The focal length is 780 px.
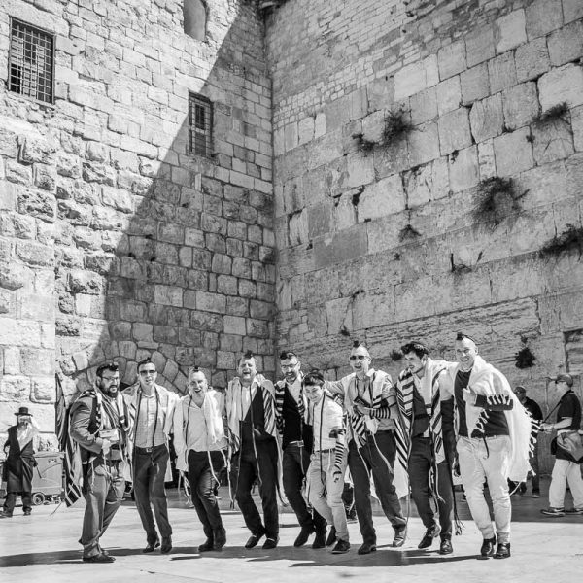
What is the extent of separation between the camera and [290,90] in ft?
50.8

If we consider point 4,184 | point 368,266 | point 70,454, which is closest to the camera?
point 70,454

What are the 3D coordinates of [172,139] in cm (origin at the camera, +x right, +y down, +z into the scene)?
(-214, -274, 1403)

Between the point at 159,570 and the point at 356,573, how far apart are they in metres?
1.38

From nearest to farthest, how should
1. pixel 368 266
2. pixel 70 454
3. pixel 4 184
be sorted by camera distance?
pixel 70 454 → pixel 4 184 → pixel 368 266

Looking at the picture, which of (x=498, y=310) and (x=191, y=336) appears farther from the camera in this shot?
(x=191, y=336)

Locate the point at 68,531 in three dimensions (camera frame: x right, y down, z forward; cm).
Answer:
(-224, 241, 783)

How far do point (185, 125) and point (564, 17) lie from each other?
6.67m

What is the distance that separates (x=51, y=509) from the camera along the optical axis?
10492 mm

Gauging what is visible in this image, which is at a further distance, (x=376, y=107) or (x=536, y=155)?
(x=376, y=107)

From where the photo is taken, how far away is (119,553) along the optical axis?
20.9 ft

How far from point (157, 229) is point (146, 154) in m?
1.34

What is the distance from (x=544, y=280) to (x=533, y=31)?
3.77 m

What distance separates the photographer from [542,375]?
35.8 ft

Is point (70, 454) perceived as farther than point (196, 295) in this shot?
No

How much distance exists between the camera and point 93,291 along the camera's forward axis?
12477 millimetres

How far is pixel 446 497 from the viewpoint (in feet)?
19.8

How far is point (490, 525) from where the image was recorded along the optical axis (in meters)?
5.42

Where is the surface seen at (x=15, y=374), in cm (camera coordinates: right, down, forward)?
(-383, 115, 1080)

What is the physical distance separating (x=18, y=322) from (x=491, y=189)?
7181 millimetres

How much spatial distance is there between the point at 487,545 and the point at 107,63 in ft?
34.7

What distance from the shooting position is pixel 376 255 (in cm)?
1328

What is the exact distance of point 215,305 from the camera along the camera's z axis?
14141 mm
